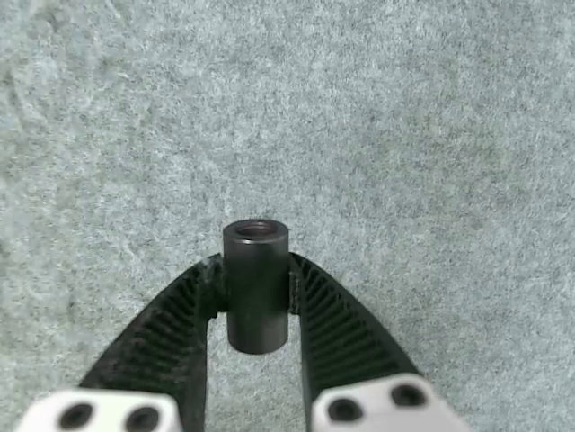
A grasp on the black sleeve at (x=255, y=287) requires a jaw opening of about 0.021 m.
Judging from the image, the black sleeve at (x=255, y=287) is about 0.044 m long.
